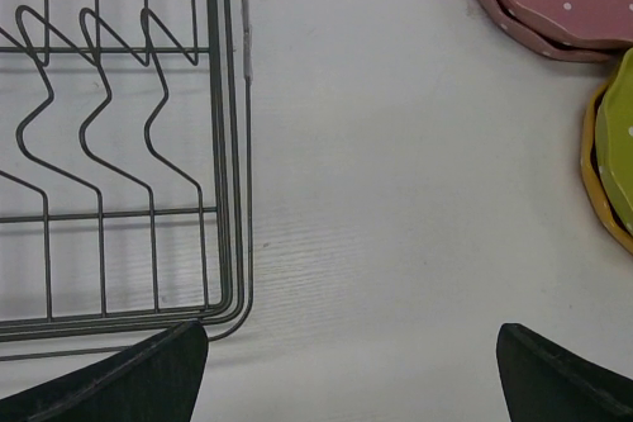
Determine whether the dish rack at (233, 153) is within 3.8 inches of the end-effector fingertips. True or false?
false

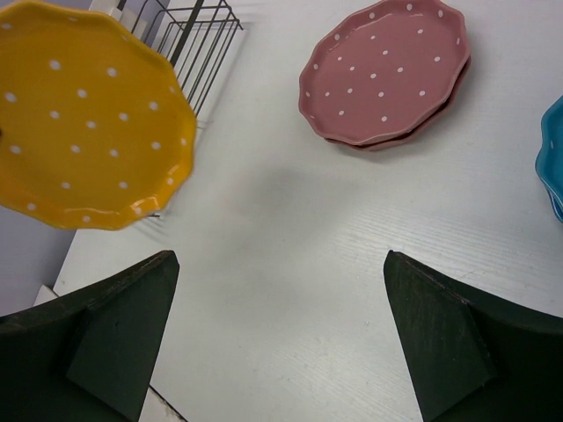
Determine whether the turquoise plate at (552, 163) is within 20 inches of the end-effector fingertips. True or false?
true

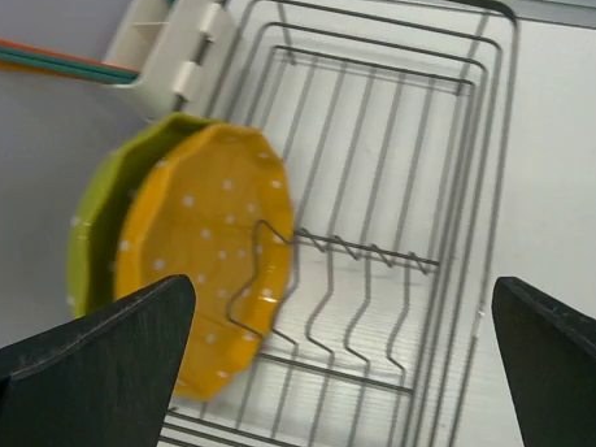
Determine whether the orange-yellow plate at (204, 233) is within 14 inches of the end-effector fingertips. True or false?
true

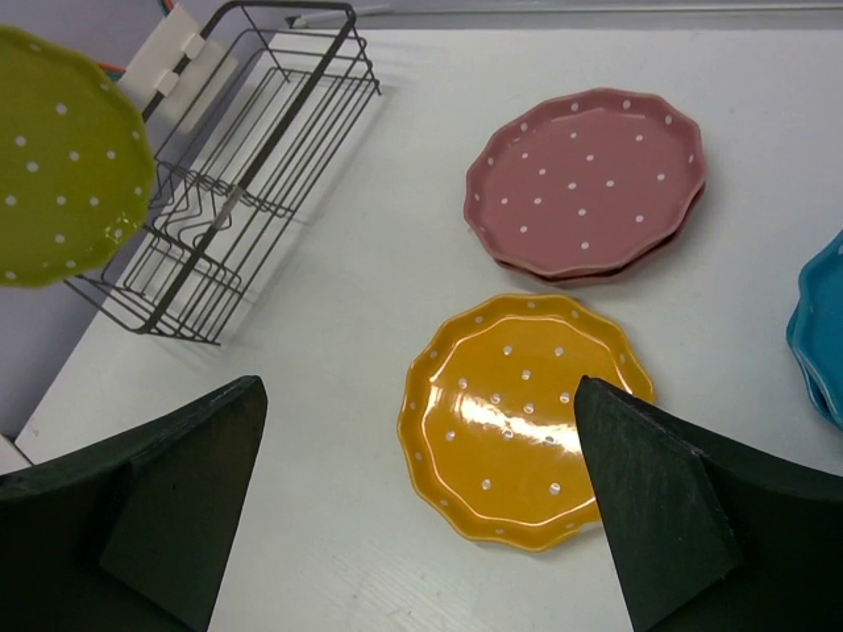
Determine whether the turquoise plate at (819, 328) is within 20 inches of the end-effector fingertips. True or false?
true

